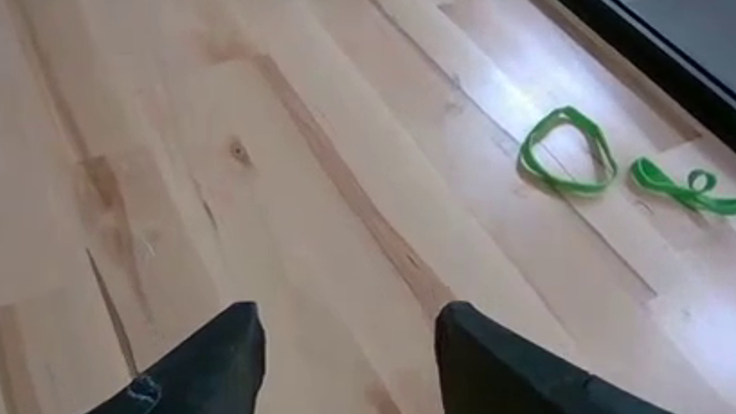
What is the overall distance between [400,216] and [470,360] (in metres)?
0.196

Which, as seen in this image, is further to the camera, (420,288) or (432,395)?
(420,288)

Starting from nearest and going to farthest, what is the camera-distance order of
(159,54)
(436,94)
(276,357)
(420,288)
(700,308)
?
(276,357), (420,288), (700,308), (159,54), (436,94)

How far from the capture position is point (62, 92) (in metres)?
0.290

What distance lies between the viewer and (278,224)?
0.268 metres

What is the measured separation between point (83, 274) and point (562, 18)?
36.0 cm

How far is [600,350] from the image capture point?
26.3 cm

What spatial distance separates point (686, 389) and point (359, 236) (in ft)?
0.504

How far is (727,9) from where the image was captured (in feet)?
7.724

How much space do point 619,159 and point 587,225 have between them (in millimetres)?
61

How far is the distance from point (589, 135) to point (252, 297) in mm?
222

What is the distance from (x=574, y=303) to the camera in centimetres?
27.7

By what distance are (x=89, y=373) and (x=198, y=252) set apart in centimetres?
6.7

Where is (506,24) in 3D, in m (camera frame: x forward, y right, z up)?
(0.413, 0.092, 0.123)

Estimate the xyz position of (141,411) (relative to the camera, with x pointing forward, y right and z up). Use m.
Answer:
(0.062, -0.025, -0.023)

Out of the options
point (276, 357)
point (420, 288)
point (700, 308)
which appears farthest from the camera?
point (700, 308)

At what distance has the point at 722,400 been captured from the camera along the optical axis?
0.856ft

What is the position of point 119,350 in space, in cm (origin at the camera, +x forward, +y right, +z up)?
(21.4, -9.5, -5.5)

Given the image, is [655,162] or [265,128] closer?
[265,128]

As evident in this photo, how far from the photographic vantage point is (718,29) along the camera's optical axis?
7.377 feet

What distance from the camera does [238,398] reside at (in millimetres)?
82

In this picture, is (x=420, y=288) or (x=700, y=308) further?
(x=700, y=308)

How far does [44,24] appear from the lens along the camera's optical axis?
319mm
